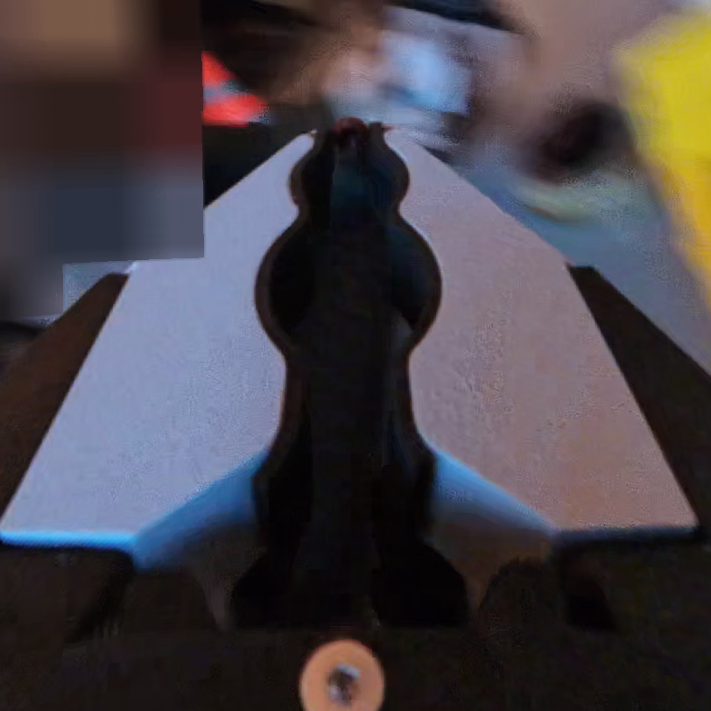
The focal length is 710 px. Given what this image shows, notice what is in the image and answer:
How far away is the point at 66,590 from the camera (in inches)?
2.61

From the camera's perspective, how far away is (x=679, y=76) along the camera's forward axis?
0.981ft

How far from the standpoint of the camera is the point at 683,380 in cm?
8.2

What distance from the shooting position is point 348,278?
1.711 feet

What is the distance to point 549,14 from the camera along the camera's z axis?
1.935ft
